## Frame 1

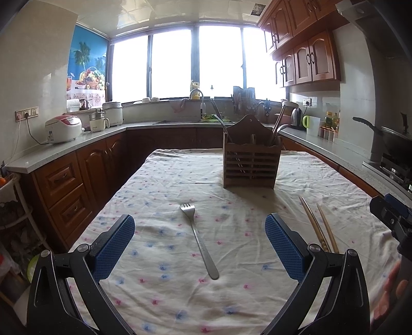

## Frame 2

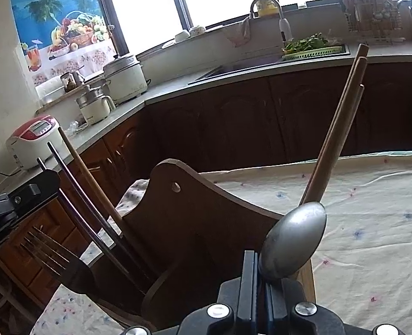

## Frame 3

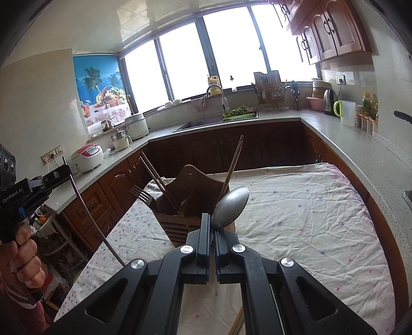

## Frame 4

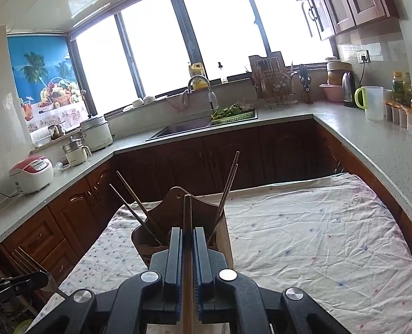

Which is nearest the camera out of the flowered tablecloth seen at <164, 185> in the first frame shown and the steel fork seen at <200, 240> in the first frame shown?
The steel fork.
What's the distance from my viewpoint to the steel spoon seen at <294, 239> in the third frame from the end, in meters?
0.090 m.
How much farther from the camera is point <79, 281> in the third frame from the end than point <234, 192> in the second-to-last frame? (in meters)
0.057 m.
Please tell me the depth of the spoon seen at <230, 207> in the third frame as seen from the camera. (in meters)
0.101 m.
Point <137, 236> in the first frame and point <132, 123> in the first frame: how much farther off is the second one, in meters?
1.647 m.
